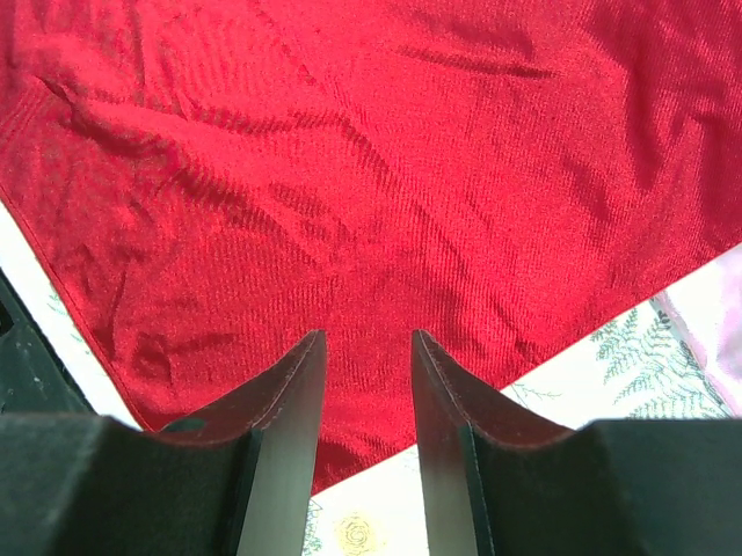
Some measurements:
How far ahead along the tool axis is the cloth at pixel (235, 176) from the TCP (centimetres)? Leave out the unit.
16.0
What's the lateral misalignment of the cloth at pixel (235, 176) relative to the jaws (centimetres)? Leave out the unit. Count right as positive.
-8.7
